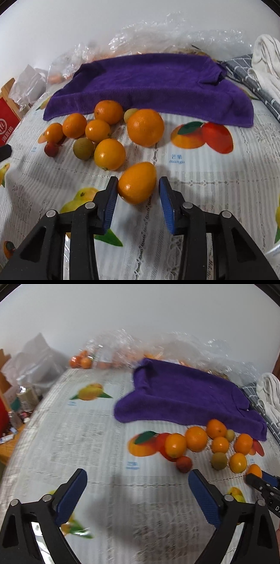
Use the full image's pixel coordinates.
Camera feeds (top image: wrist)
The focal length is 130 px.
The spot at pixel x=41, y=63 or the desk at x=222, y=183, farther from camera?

spot at pixel x=41, y=63

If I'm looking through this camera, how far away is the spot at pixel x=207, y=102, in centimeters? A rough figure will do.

16

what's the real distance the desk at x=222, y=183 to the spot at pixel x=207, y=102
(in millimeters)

105

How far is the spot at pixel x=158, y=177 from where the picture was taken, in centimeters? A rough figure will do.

13

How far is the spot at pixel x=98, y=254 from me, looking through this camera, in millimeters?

83

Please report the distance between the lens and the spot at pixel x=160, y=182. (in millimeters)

106

